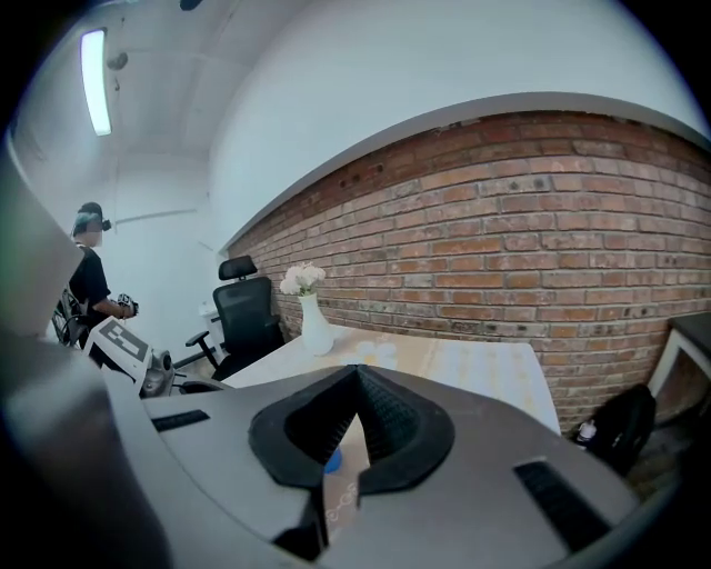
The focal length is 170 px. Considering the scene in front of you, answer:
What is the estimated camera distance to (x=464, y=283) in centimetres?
52.1

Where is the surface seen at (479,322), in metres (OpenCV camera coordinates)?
(0.438, 0.142, 0.514)

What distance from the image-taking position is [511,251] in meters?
0.41

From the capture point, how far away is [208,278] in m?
1.95

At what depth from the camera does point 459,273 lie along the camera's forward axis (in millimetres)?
524

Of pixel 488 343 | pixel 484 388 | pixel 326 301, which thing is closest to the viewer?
pixel 484 388

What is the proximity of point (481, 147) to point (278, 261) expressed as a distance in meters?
1.33

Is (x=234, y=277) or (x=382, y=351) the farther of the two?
(x=234, y=277)

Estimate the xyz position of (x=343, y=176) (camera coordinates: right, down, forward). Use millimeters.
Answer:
(-58, -491, 693)

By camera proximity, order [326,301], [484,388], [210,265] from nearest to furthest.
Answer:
[484,388], [326,301], [210,265]

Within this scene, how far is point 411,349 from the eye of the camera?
46.9 centimetres

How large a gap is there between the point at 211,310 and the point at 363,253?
5.887 feet

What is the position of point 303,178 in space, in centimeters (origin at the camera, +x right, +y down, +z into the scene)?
(-23.9, -47.6, 67.2)

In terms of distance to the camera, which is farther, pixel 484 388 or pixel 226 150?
pixel 226 150

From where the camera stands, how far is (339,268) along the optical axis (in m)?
0.85

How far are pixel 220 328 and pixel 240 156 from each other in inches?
65.99

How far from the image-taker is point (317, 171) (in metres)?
0.64

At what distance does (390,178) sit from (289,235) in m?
0.74

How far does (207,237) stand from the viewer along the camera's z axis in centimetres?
191.7

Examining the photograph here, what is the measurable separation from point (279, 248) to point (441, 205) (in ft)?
3.54

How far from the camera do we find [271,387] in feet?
0.22

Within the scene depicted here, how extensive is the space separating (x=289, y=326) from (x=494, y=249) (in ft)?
4.76

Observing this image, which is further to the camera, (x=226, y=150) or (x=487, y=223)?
(x=226, y=150)
